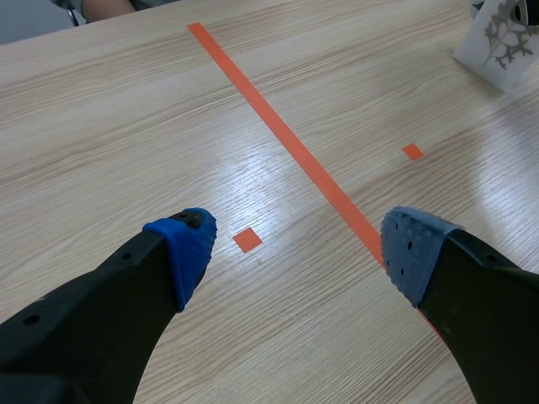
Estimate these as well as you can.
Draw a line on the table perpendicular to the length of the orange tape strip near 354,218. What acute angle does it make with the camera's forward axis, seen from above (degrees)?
57

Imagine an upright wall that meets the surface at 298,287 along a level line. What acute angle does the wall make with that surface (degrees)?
90

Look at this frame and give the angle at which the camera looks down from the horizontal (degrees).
61

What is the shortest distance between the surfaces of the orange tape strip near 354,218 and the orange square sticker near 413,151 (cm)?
9.2

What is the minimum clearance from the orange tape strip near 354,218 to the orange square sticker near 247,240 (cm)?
8.0

